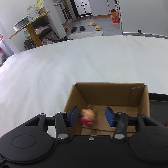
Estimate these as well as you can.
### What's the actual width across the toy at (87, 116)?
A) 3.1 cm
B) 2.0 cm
A)

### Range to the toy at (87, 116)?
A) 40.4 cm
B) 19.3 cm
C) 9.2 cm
B)

